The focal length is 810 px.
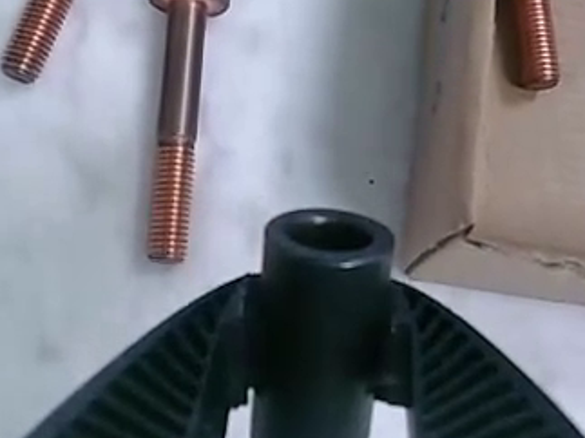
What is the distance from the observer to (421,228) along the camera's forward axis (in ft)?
0.601

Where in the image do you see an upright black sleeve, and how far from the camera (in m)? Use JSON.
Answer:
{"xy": [321, 359], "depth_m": 0.118}

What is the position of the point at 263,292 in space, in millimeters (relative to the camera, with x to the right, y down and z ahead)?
(-4, 11, 122)

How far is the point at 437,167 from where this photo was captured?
0.583 ft

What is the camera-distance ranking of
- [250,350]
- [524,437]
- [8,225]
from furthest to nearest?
[8,225]
[250,350]
[524,437]

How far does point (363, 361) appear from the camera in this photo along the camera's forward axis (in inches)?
4.75

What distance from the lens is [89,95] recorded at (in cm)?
20.7

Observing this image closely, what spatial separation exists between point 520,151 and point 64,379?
0.124 m

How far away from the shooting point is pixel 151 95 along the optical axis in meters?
0.208

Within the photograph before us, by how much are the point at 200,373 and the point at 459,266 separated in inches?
3.31

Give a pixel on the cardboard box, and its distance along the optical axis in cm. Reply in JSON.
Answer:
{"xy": [451, 15], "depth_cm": 18.5}

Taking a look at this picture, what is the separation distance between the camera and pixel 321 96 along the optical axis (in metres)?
0.211

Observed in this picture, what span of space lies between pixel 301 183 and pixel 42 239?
0.063 meters

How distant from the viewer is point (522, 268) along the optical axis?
166 mm

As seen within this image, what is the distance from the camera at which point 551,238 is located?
203mm

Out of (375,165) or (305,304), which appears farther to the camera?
(375,165)

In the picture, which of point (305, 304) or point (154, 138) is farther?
point (154, 138)

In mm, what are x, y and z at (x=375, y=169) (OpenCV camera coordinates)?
(21, -13, 207)
